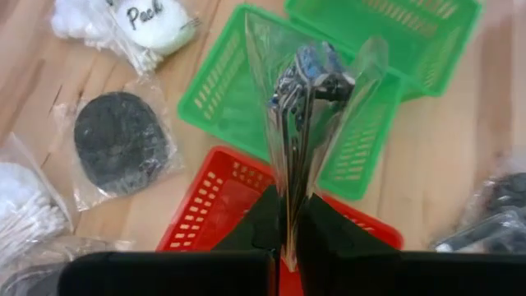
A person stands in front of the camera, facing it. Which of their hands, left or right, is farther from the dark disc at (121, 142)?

Left.

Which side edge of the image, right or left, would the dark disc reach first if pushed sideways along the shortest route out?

Left.

